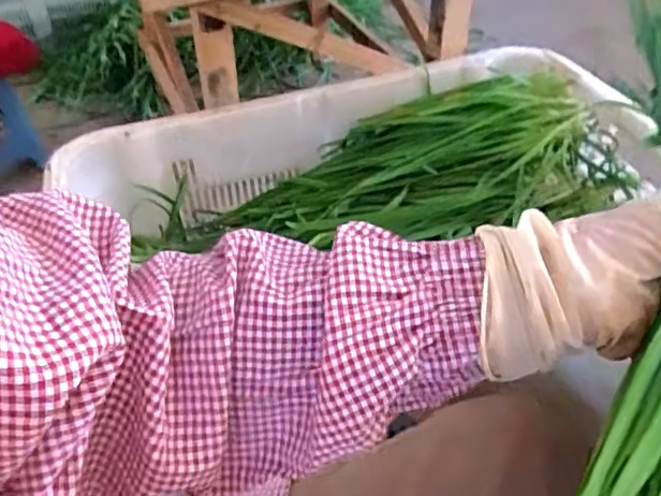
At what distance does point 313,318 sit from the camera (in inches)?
10.84

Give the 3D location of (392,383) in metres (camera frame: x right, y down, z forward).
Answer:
(0.025, 0.056, 0.261)

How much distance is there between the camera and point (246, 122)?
815 millimetres

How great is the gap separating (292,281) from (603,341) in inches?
5.41

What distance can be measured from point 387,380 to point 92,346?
12.0 cm

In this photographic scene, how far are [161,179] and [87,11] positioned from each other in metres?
1.357

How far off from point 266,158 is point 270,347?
1.994 feet

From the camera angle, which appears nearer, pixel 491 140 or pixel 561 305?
pixel 561 305

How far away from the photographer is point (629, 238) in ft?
0.891

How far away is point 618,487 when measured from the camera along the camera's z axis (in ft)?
0.721

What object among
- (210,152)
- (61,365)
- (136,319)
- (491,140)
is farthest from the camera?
(210,152)

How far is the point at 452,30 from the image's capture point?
106.6cm

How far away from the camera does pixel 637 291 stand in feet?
0.877

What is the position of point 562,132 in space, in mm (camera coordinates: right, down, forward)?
(250, -126, 687)

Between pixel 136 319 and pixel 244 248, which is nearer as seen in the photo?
pixel 136 319

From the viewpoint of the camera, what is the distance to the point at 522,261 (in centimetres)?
26.9

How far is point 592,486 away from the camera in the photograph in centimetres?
22.5

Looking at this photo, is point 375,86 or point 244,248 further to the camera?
point 375,86

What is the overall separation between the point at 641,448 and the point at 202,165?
2.288ft

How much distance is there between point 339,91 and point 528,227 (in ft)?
1.930

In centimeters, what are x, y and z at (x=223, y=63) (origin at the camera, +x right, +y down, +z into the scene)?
(-17.6, -30.0, 97.9)

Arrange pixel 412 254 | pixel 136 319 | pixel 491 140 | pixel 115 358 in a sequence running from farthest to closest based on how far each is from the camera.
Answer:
pixel 491 140 → pixel 412 254 → pixel 136 319 → pixel 115 358

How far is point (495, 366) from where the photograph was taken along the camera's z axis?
271mm
